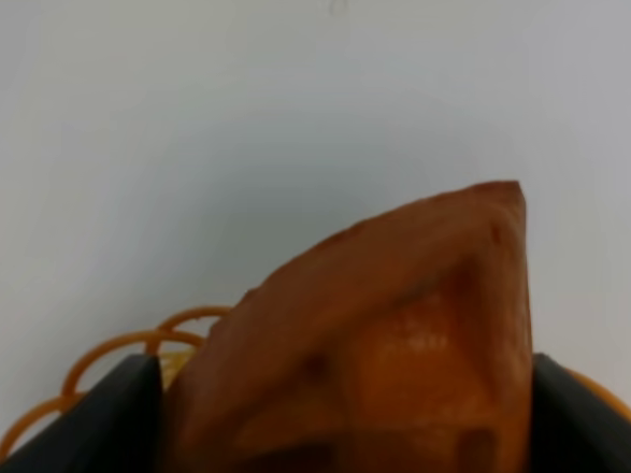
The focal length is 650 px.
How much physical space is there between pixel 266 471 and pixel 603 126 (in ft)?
0.626

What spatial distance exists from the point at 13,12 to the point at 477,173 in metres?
0.231

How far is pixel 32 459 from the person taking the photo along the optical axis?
8.1 cm

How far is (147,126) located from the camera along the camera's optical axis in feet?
0.876

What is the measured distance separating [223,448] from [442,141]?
6.93 inches

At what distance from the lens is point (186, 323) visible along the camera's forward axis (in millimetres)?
230

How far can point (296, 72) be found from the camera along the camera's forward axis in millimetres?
263

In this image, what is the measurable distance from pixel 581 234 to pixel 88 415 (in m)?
0.171

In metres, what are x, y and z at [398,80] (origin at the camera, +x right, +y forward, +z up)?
(0.032, 0.253, 0.061)

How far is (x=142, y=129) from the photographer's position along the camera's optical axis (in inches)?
10.52

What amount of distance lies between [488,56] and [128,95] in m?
0.147

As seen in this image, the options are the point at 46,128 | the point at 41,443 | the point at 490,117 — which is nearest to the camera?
the point at 41,443

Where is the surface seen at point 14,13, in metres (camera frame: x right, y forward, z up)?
(-0.142, 0.309, 0.105)

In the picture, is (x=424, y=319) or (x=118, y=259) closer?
(x=424, y=319)

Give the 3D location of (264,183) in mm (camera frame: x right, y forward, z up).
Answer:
(-19, 246, 20)

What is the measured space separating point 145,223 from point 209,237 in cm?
2.7

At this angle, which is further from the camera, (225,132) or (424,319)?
(225,132)

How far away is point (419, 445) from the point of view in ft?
0.278

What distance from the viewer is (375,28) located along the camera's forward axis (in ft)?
0.872

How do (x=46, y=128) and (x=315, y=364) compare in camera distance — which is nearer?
(x=315, y=364)

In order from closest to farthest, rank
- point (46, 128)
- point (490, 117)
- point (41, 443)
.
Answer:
1. point (41, 443)
2. point (490, 117)
3. point (46, 128)

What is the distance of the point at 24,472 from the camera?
7.8cm

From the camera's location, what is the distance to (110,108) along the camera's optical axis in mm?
275
